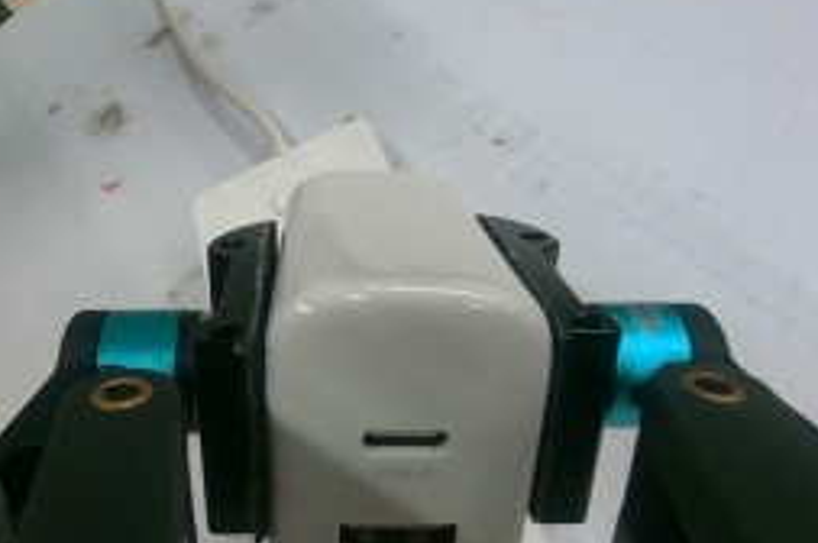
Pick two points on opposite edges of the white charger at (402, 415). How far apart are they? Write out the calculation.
Physical span ≈ 3.2 cm
Edge pixels: (269, 415), (541, 415)
Span in the image = 541 − 269 = 272 px
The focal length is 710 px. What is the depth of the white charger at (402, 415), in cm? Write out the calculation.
Distance = focal length × physical span ÷ span in the image = 710 × 3.2 ÷ 272 = 8.4 cm
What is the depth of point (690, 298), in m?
0.24
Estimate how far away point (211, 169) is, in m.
0.36
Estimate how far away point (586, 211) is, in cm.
27.1
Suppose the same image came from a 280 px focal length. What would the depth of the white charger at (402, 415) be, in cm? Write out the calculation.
Distance = focal length × physical span ÷ span in the image = 280 × 3.2 ÷ 272 = 3.3 cm
